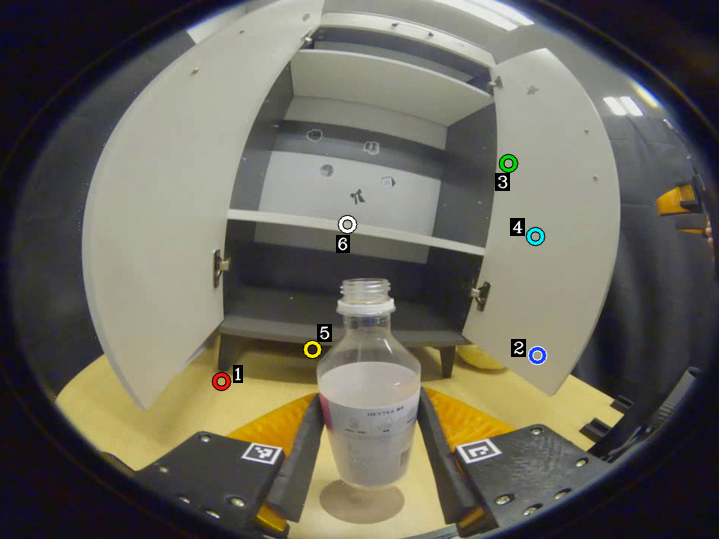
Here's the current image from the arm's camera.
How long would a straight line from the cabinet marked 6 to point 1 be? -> ~384 mm
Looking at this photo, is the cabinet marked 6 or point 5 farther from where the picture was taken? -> It would be point 5.
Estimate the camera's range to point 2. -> 258 mm.
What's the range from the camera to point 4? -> About 307 mm.
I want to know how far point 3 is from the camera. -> The camera is 369 mm from point 3.
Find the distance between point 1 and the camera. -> Maybe 331 mm.
